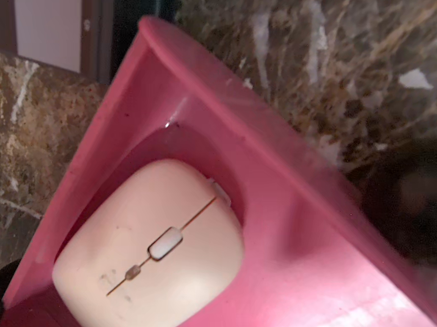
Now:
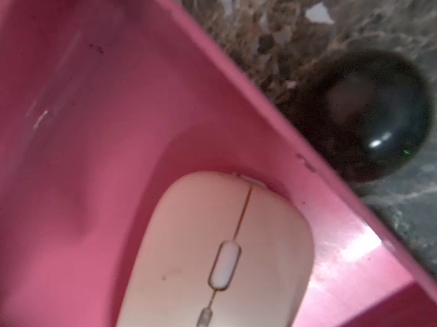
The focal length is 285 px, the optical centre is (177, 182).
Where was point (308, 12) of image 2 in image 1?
[401, 78]
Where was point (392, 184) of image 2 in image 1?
out of view
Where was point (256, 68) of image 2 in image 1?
[342, 131]
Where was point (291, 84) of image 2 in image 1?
[381, 146]
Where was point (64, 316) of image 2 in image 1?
out of view
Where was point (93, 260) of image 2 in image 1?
hidden
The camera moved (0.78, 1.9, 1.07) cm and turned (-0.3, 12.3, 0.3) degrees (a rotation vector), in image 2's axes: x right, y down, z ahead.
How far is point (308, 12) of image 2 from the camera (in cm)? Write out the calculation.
Same point in image 1: (401, 78)
Lens distortion: small, but non-square pixels can throw off triangulation
Depth ≈ 8.9 cm
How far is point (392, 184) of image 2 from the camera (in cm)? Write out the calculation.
Same point in image 1: out of view, so can't triangulate
Depth ≈ 9.9 cm
